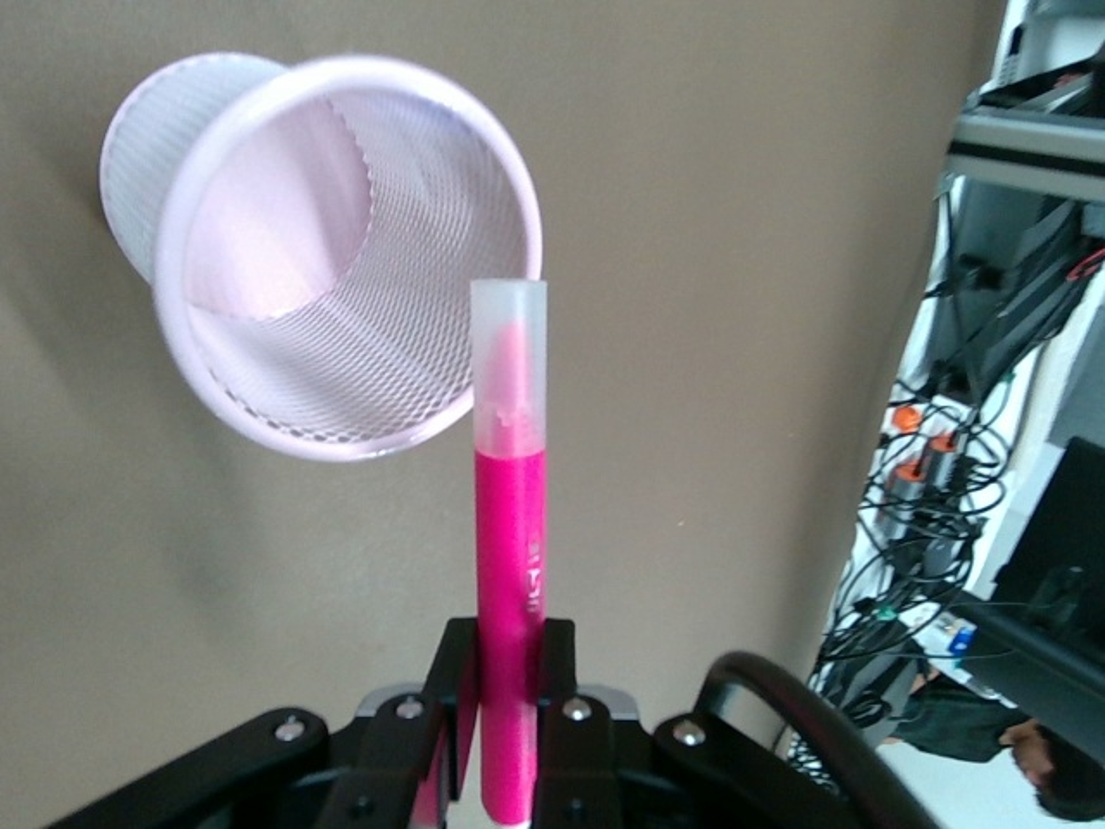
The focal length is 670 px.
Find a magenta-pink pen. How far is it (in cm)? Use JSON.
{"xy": [508, 306], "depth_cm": 12.7}
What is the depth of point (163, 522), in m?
0.24
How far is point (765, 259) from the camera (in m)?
0.41
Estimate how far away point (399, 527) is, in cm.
31.4
